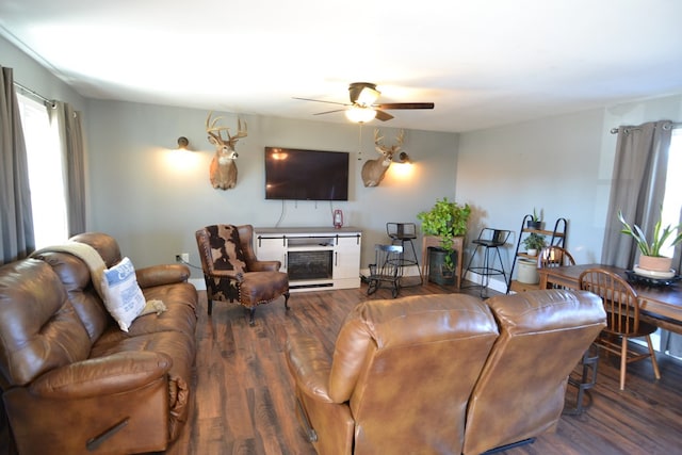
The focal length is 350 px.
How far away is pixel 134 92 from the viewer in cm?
379

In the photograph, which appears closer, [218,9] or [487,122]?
[218,9]

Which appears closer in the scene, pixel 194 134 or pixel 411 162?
pixel 194 134

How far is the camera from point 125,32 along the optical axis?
2281 mm

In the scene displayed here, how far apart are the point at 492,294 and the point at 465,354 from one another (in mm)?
3937

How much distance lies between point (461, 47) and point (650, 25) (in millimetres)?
999

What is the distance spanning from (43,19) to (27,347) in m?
1.94

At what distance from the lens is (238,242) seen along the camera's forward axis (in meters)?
4.18

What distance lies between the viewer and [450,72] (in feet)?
9.42

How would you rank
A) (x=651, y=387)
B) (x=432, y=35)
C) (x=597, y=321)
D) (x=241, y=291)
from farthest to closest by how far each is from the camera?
(x=241, y=291) > (x=651, y=387) > (x=432, y=35) > (x=597, y=321)

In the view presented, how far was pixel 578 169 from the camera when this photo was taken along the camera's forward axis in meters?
4.09

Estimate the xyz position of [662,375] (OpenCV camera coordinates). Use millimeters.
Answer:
(2667, 1230, 2904)

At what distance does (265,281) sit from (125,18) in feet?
8.29

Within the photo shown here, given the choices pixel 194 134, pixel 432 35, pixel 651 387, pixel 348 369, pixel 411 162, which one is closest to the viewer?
pixel 348 369

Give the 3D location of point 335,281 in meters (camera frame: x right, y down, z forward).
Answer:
(-0.08, 0.79, 5.06)

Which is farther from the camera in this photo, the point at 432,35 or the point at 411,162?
the point at 411,162

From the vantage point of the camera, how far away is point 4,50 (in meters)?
2.41

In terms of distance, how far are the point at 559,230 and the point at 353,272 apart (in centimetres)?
272

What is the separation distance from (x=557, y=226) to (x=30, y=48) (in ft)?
17.9

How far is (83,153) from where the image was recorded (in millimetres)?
3854

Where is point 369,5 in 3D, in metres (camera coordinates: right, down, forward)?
(0.15, -1.17, 1.85)

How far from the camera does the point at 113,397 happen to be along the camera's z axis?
1.74 meters

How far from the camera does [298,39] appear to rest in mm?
2318
